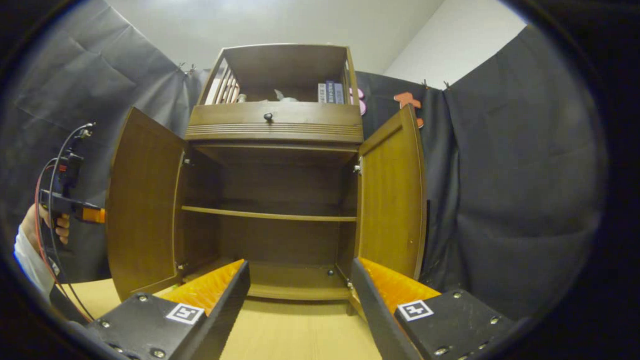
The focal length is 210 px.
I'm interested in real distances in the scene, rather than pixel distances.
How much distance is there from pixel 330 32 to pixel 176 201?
2373 millimetres

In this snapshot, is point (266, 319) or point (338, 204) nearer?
point (266, 319)

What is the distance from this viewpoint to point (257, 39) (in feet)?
5.419

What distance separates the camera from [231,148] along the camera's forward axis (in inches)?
21.83

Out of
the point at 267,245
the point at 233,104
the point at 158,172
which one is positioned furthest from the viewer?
the point at 267,245

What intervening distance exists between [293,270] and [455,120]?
139.2 cm

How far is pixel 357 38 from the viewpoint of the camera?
1.769 meters

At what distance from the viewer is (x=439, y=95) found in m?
1.178

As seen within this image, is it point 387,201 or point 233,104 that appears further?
point 233,104

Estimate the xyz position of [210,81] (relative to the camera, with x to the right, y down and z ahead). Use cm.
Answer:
(-41.3, -44.0, 60.3)

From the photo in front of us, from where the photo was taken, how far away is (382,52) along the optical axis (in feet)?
6.542

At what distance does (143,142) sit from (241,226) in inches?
23.92

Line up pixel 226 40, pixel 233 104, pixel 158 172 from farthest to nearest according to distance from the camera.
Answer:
1. pixel 226 40
2. pixel 233 104
3. pixel 158 172

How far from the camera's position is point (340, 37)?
176.3 centimetres

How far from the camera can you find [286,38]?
170.8 centimetres

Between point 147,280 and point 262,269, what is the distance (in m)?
0.509

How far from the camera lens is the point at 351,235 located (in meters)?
0.631

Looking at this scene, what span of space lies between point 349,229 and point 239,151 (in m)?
0.470

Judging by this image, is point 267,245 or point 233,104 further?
point 267,245

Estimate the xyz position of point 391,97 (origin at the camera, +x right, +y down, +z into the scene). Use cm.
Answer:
(47.9, -59.5, 114.4)

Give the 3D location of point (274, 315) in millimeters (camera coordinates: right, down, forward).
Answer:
(-129, 485, 485)

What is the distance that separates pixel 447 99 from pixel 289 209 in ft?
4.562

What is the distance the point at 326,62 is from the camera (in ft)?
2.744
